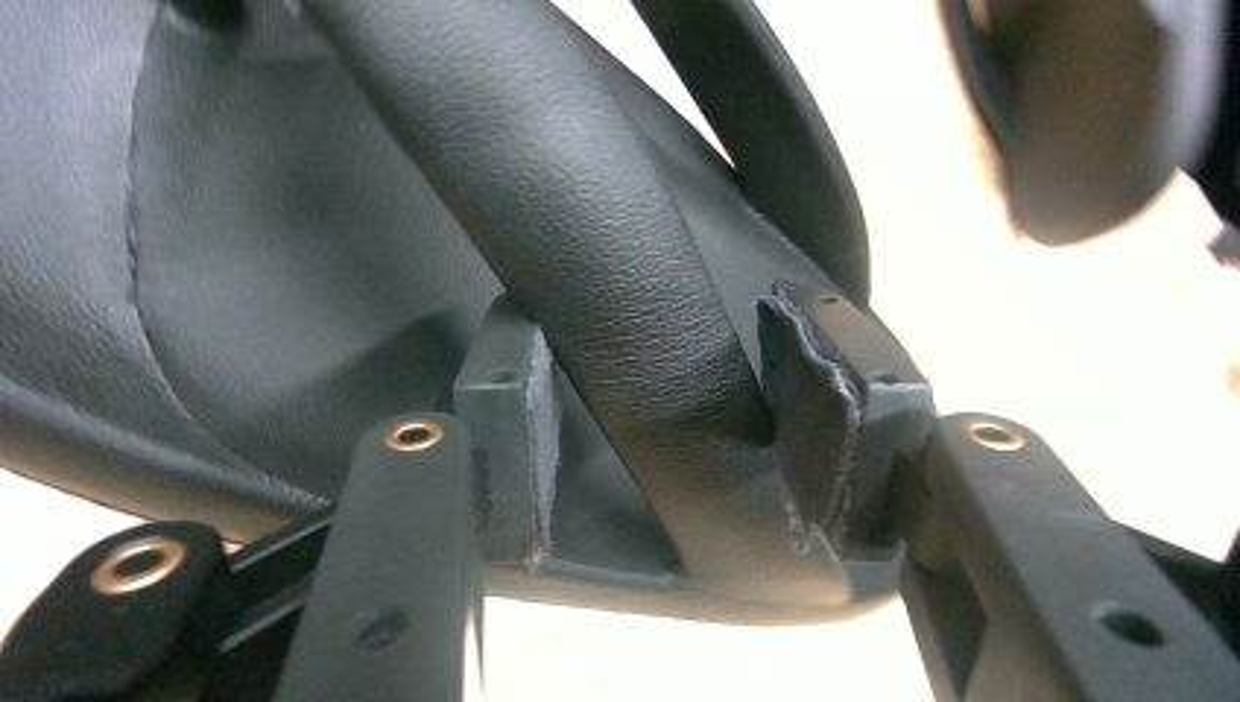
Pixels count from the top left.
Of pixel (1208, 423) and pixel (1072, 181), pixel (1208, 423) is lower.
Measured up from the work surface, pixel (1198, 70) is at 87 millimetres.
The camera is 166 millimetres above the work surface.
